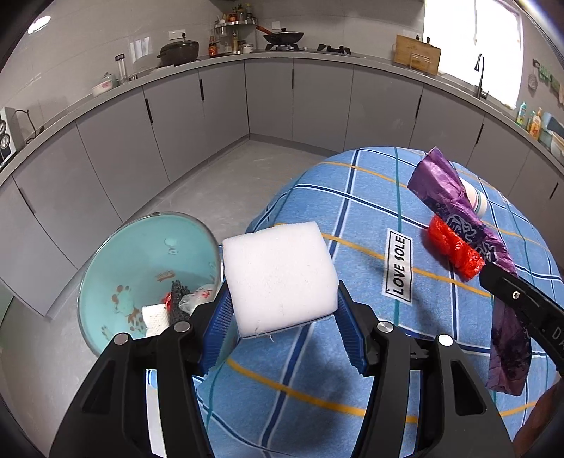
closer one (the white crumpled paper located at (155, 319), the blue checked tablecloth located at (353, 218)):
The blue checked tablecloth.
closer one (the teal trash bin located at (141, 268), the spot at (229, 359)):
The spot at (229, 359).
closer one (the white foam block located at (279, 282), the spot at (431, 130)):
The white foam block located at (279, 282).
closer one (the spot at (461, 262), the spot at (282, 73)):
The spot at (461, 262).
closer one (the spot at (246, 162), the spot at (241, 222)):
The spot at (241, 222).
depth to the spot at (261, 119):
61.9 inches.
